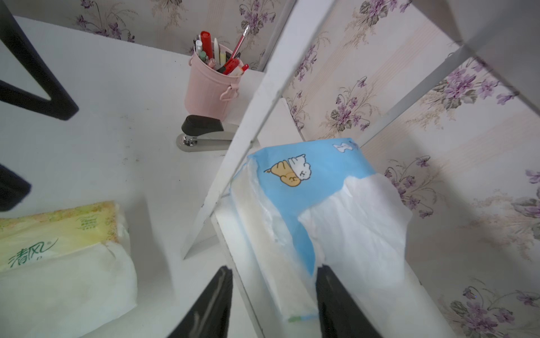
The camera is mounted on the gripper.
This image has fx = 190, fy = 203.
Input: Say whether the blue pack at <321, 164> is left of the gripper.
Output: no
Input: how far is the blue pack at <321, 164> in front of gripper along the direction its pointing
Measure in centimetres.
Output: 7.8 cm
Input: Before grasping, in my camera's picture, do I need to go up or down to point straight at the blue pack at <321, 164>?
Output: up
